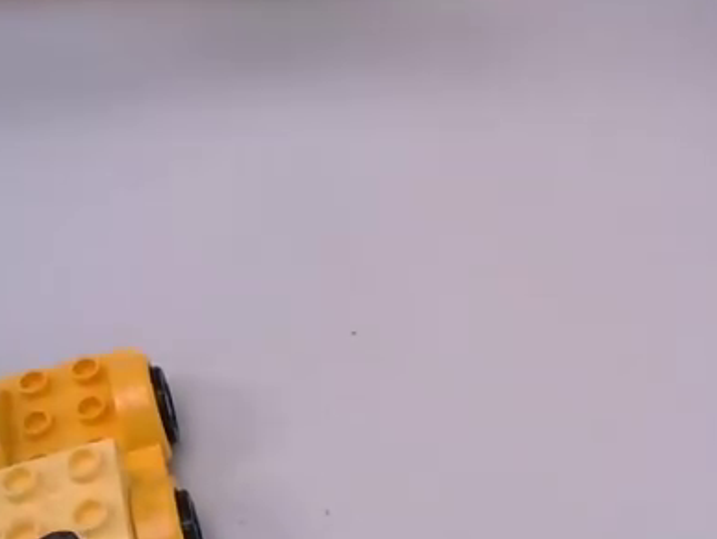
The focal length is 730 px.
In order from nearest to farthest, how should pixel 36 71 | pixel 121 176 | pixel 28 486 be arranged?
1. pixel 28 486
2. pixel 121 176
3. pixel 36 71

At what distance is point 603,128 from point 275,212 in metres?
0.182

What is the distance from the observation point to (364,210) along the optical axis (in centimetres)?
33.5

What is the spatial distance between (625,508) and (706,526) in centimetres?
2.8

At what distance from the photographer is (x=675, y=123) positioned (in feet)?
1.270

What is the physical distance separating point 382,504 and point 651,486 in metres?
0.093

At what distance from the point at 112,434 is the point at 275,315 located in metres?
0.083

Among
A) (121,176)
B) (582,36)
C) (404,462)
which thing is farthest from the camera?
(582,36)

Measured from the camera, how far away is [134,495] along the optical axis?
20.6cm

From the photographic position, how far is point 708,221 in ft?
1.088

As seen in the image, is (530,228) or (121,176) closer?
(530,228)

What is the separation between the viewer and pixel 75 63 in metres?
0.415

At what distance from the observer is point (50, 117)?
38.2cm

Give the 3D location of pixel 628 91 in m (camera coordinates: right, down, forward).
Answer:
(0.155, -0.102, 0.407)

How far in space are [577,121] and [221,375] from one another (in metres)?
0.235

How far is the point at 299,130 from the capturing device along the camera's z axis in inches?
14.82

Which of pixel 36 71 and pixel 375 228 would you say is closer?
pixel 375 228

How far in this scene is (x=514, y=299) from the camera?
29.7cm

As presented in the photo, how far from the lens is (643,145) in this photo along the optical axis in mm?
372

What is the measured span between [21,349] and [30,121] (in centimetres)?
14.6

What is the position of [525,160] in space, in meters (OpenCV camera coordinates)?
(0.084, -0.055, 0.362)

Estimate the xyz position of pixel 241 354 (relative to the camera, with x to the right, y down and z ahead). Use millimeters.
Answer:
(-43, 32, 279)

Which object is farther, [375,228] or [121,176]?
[121,176]
